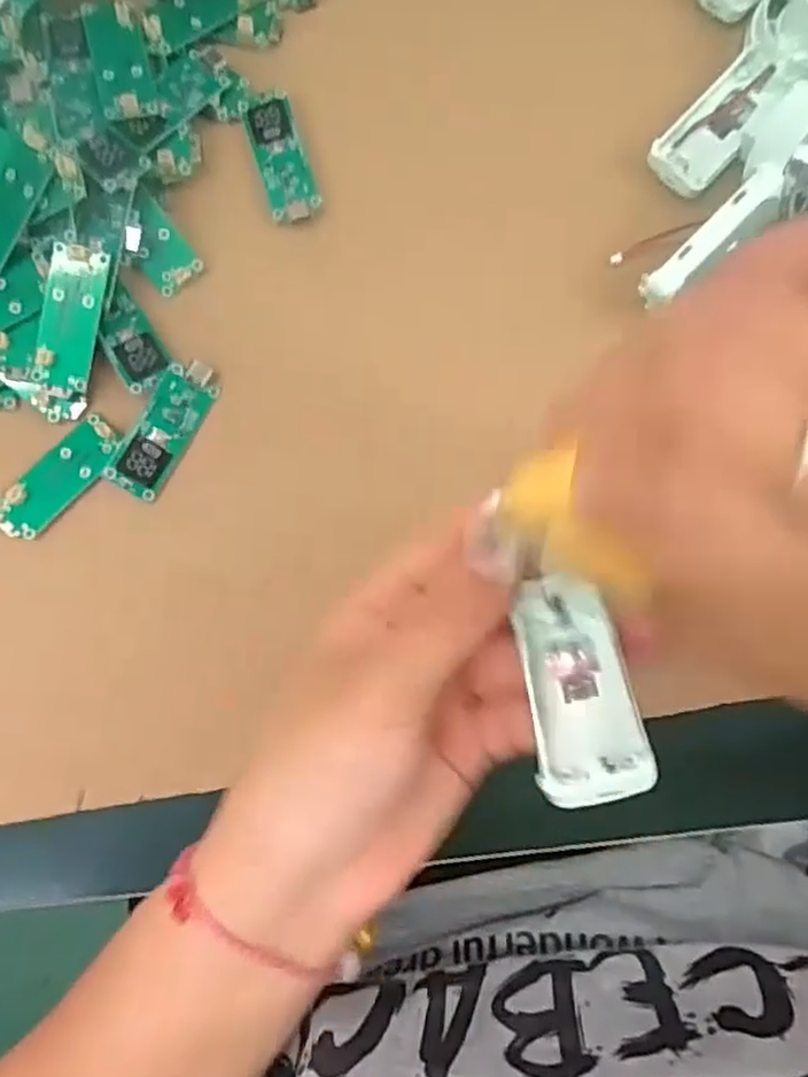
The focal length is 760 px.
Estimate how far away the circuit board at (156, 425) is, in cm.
26.8
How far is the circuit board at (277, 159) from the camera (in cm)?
27.8
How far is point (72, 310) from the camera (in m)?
0.259
